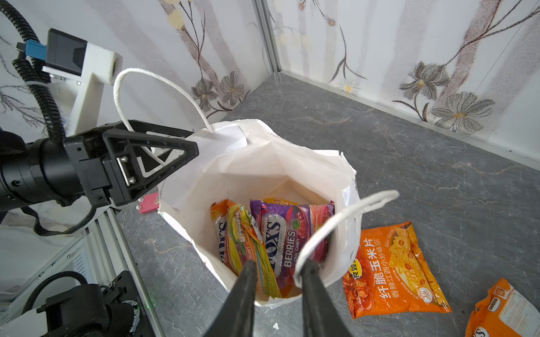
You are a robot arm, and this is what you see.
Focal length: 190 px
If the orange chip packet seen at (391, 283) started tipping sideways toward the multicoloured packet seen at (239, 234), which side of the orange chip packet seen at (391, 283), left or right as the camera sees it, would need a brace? left
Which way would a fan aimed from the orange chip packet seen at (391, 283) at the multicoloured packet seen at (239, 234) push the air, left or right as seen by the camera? left
